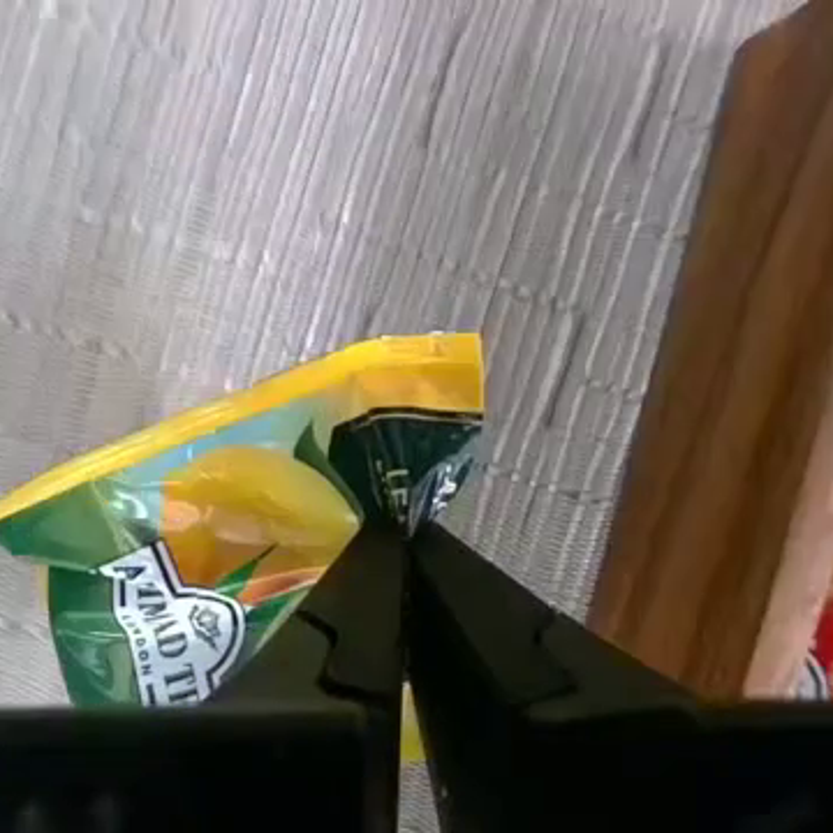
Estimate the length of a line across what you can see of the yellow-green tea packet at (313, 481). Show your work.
Real size ≈ 7.2 cm
Opposite edges: (51, 628), (481, 388)
Apparent size = √((481 − 51)² + (628 − 388)²) = 492 px
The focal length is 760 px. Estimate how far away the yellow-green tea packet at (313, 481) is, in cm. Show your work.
Depth = focal length × real size ÷ apparent size = 760 × 7.2 ÷ 492 = 11.1 cm
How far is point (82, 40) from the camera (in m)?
0.134
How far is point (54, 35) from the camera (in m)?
0.134
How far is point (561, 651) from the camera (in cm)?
6.6
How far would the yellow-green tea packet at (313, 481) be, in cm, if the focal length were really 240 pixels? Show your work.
Depth = focal length × real size ÷ apparent size = 240 × 7.2 ÷ 492 = 3.5 cm
